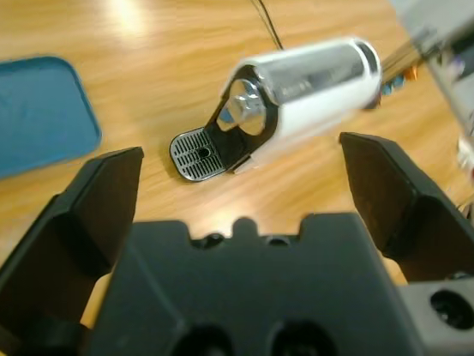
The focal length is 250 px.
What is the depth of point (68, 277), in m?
0.07
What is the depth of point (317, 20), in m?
0.68
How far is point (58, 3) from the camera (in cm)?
42.1
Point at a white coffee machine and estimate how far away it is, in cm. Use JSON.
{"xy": [284, 98], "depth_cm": 26.2}
